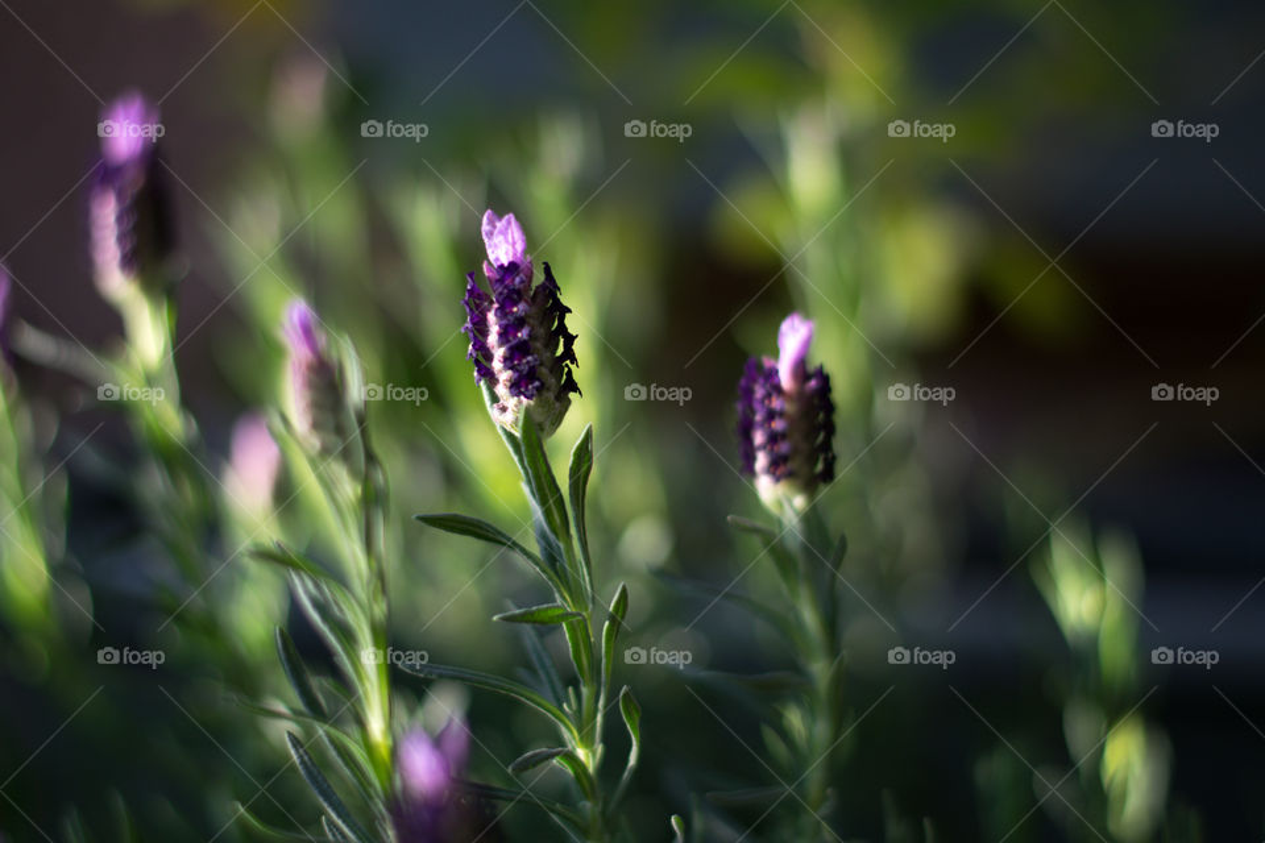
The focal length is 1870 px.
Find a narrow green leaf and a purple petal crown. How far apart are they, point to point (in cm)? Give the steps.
Narrow green leaf: at (496, 688), depth ≈ 30.2 cm
Purple petal crown: at (518, 332), depth ≈ 29.0 cm
Gap in the image plane ≈ 5.7 cm
Depth gap = 30.2 − 29.0 = 1.2 cm
Straight-line distance = √(gap in the image plane² + depth gap²) = √(5.7² + 1.2²) = 5.8 cm
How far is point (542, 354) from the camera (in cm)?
29.4
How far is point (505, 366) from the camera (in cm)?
29.2
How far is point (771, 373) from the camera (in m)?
0.32
